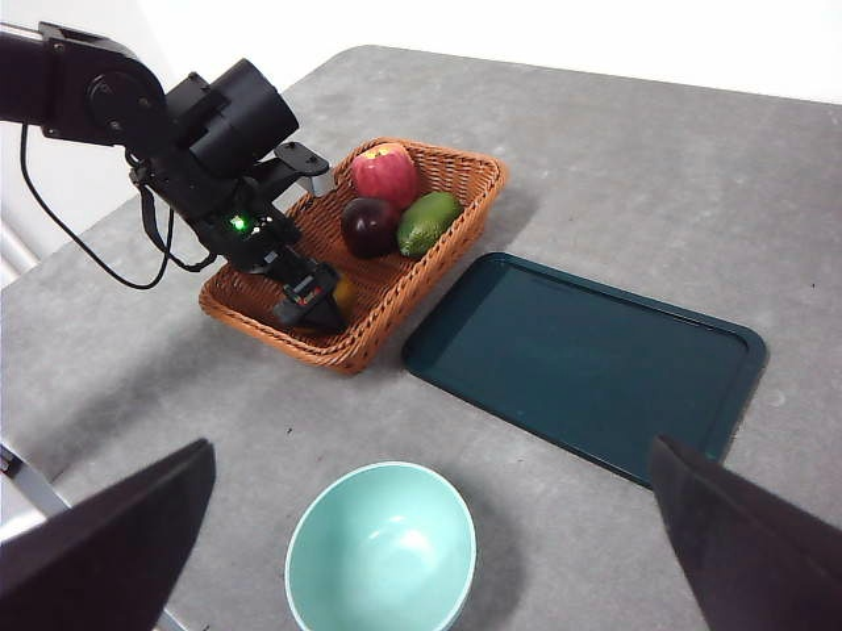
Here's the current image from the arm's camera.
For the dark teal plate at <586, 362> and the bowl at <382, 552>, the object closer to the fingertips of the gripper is the bowl.
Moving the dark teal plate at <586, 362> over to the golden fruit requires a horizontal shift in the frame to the left.
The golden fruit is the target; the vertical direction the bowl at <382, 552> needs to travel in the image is up.
